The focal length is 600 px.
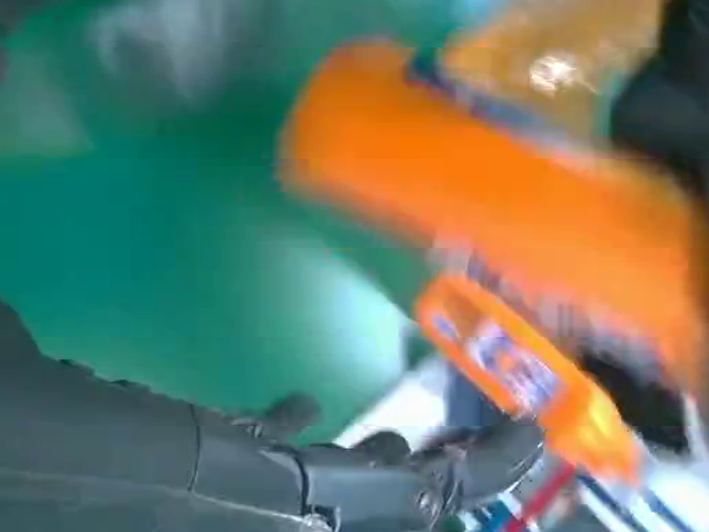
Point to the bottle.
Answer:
[523,224]

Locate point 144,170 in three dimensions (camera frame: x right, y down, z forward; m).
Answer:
(-0.105, -0.048, 0.312)

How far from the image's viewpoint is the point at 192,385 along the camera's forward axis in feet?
1.49

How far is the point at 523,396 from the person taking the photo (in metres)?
0.56

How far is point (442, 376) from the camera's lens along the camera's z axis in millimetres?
857

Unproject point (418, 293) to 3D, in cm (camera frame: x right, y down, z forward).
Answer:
(6.9, 2.9, 63.9)

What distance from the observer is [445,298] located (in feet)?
2.11

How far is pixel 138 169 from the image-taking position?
0.31 m

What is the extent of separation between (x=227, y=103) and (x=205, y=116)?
0.01 meters

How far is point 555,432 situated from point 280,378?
0.25m

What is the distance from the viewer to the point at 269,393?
0.54 meters

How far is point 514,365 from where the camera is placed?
572mm

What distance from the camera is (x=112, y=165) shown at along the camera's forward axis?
0.972ft
